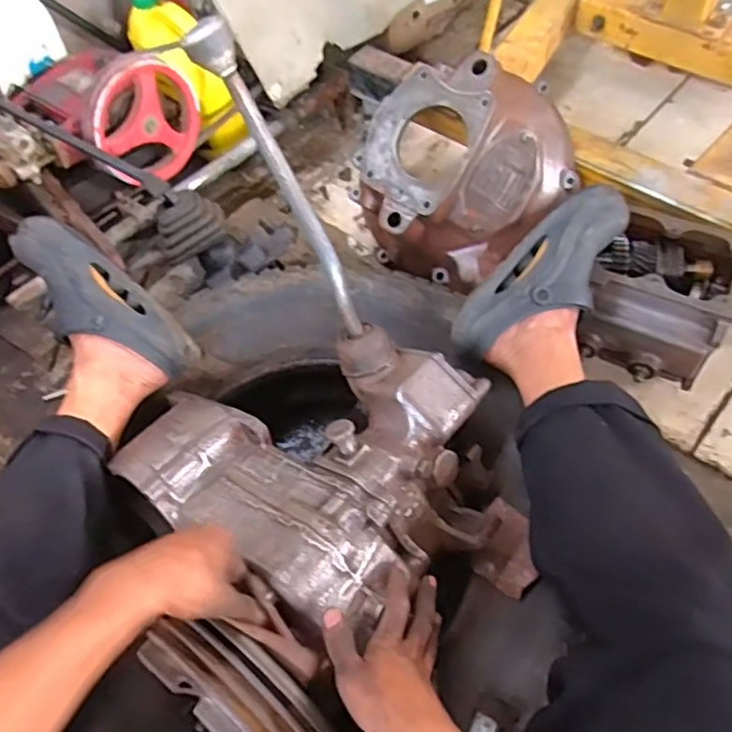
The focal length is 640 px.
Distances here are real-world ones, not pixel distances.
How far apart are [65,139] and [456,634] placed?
846mm

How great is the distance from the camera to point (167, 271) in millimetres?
1131

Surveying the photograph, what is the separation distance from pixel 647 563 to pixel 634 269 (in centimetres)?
49.4

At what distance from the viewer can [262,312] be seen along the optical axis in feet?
2.789

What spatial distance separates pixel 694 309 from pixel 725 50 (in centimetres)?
65.0

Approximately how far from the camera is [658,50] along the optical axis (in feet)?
4.013

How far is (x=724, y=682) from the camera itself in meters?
0.408

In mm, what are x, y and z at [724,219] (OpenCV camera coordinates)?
(512, -210, 920)

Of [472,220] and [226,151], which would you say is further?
[226,151]

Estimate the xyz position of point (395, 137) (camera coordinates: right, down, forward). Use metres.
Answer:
(0.043, -0.335, 0.940)

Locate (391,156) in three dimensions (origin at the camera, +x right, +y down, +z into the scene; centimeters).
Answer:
(3.8, -30.6, 94.2)

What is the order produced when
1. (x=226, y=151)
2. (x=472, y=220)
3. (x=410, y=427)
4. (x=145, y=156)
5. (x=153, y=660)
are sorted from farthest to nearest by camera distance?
(x=226, y=151)
(x=145, y=156)
(x=472, y=220)
(x=410, y=427)
(x=153, y=660)

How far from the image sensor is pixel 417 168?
49.83 inches

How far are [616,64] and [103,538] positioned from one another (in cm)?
133.1

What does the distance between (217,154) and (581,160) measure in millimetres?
624

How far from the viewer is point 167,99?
107.0cm

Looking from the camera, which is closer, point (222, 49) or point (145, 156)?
point (222, 49)

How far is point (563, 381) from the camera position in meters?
0.693

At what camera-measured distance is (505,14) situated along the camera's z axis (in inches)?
58.33

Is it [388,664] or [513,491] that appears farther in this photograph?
[513,491]

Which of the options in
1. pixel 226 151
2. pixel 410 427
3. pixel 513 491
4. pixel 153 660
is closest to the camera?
pixel 153 660

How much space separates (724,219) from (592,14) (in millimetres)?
569

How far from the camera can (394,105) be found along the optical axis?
3.094ft
